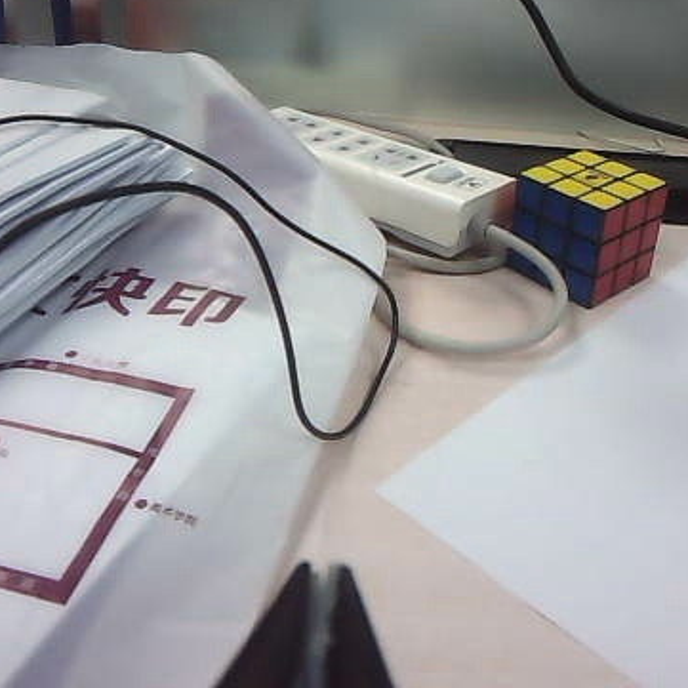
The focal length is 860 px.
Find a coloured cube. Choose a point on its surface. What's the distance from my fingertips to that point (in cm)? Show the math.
Where the fingertips would meet: at (322, 579), depth ≈ 9.5 cm
Coloured cube: at (591, 210), depth ≈ 42.8 cm
Ahead = object depth - fingertip depth = 42.8 - 9.5 = 33.3 cm
Right of the fingertips ≈ 10.1 cm
Down from the fingertips ≈ -4.9 cm
Distance = √(ahead² + right² + down²) = √(33.3² + 10.1² + (-4.9)²) = 35.1 cm
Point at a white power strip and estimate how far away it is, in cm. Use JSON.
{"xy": [435, 201], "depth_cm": 46.0}
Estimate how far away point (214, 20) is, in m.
0.657
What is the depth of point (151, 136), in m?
0.411
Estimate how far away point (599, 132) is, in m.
0.677
